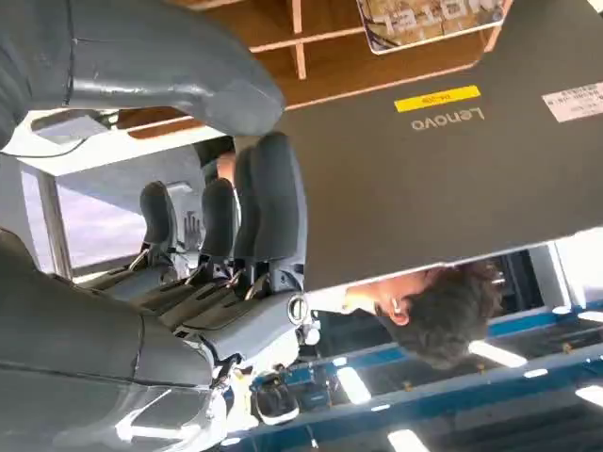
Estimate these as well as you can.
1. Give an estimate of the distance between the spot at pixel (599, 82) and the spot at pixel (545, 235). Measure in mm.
161 mm
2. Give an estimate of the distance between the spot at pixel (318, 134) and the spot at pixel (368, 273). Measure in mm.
130 mm
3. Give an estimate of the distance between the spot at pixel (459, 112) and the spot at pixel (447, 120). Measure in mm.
14 mm
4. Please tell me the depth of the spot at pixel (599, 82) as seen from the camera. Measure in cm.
36.4 cm
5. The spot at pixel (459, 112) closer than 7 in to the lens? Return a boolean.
False
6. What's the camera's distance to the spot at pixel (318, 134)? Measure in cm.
35.3 cm
